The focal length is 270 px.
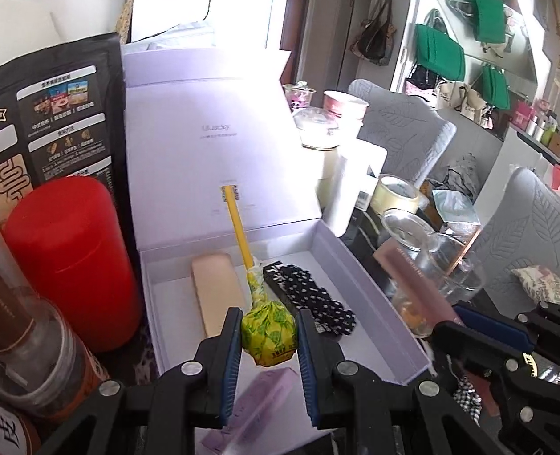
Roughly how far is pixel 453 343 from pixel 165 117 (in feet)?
1.157

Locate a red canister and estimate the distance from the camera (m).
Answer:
(70, 260), 0.143 m

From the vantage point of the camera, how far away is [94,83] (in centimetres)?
19.7

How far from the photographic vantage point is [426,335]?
284 mm

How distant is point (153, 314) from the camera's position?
223 mm

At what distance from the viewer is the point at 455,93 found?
5.713ft

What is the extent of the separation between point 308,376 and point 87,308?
0.598 feet

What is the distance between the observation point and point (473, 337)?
0.098 m

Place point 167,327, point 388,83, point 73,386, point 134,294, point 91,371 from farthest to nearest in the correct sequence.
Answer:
point 388,83 → point 167,327 → point 134,294 → point 91,371 → point 73,386

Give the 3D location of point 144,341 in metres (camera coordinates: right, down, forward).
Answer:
(-0.137, 0.114, 0.236)

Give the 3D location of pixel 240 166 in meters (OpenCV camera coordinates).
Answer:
(-0.046, -0.072, 0.317)

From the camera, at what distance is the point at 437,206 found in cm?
161.0

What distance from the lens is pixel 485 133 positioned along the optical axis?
157.6 centimetres

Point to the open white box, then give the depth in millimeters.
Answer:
(375, 296), 271 millimeters

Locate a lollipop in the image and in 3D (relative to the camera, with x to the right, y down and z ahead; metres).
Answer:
(269,336), at (-0.004, 0.042, 0.101)

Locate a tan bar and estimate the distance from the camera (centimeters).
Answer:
(217, 291), 25.4 centimeters

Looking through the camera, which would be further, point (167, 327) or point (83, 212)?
point (167, 327)

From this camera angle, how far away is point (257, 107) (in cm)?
34.7

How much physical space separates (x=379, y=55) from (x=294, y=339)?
2265mm

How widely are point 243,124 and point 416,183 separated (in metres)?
0.459

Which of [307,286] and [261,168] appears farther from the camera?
[261,168]

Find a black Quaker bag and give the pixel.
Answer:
(45,118)
